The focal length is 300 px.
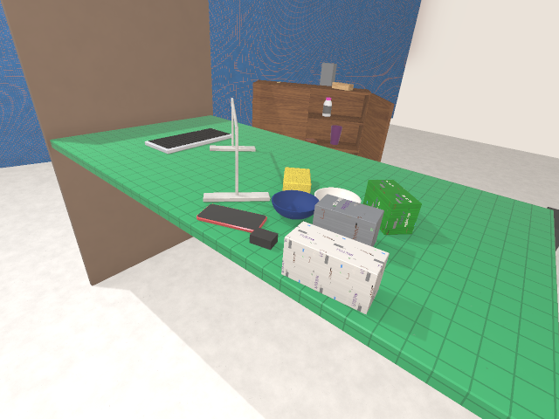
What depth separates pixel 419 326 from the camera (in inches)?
16.90

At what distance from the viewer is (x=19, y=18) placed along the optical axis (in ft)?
2.878

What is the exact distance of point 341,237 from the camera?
478 millimetres

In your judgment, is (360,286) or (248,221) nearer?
(360,286)

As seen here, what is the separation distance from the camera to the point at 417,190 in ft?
2.816

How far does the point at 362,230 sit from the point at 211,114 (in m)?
1.225

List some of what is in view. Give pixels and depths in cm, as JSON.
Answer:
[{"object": "box", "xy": [393, 206], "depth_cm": 60.5}, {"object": "bowl", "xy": [294, 204], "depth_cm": 71.9}, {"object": "keyboard", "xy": [188, 140], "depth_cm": 107.2}, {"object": "sponge", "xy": [297, 179], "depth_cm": 78.3}]

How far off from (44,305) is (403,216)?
4.703 ft

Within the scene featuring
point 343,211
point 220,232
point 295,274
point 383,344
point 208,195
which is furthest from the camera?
point 208,195

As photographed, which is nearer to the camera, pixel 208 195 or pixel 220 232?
pixel 220 232

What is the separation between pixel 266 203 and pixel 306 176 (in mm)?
147

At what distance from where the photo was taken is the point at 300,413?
3.088 feet

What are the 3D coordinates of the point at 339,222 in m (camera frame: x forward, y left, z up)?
(0.568, -0.113, -0.024)

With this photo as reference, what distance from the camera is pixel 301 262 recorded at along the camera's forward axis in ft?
1.547

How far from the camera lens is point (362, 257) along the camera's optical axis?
43.6 cm

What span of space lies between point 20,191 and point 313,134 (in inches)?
80.51

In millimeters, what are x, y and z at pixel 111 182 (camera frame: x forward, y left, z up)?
(820, 460, 73)

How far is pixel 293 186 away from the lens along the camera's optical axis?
76.5 cm
